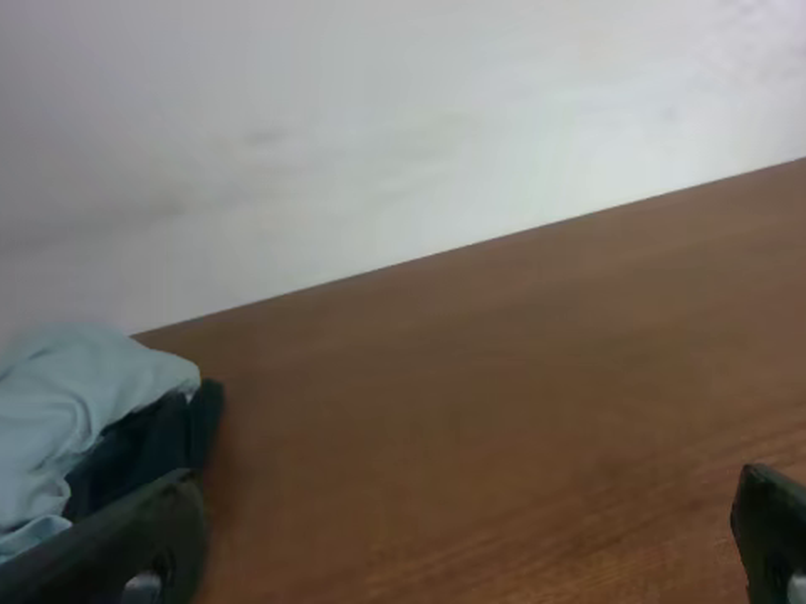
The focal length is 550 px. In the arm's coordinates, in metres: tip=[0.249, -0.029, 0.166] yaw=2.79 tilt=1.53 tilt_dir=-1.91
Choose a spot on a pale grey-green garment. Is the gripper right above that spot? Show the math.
Pale grey-green garment: at (22, 418)
Where the gripper would land: below the image
Gap right in the image ≈ -0.282 m
Gap up in the image ≈ 0.178 m
Image right, in the arm's axes = (cos(yaw), sin(yaw)) = (cos(2.79), sin(2.79)) = (-0.939, 0.344)
Image up, in the arm's axes = (-sin(yaw), cos(yaw)) = (-0.344, -0.939)
Move = gap right * image right + gap up * image up = -0.282 * (-0.939, 0.344) + 0.178 * (-0.344, -0.939) = (0.204, -0.264) m
New position = tip + move = (0.249, -0.029) + (0.204, -0.264) = (0.453, -0.293) m
Distance to move = sqrt(0.204^2 + (-0.264)^2) = 0.334 m
Lined up (within 0.02 m)? 0.334 >= 0.02, so no
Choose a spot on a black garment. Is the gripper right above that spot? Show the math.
Black garment: at (160, 442)
Where the gripper would land: below the image
Gap right in the image ≈ -0.224 m
Gap up in the image ≈ 0.194 m
Image right, in the arm's axes = (cos(yaw), sin(yaw)) = (cos(2.79), sin(2.79)) = (-0.939, 0.344)
Image up, in the arm's axes = (-sin(yaw), cos(yaw)) = (-0.344, -0.939)
Move = gap right * image right + gap up * image up = -0.224 * (-0.939, 0.344) + 0.194 * (-0.344, -0.939) = (0.144, -0.259) m
New position = tip + move = (0.249, -0.029) + (0.144, -0.259) = (0.393, -0.288) m
Distance to move = sqrt(0.144^2 + (-0.259)^2) = 0.296 m
Lined up (within 0.02 m)? 0.296 >= 0.02, so no
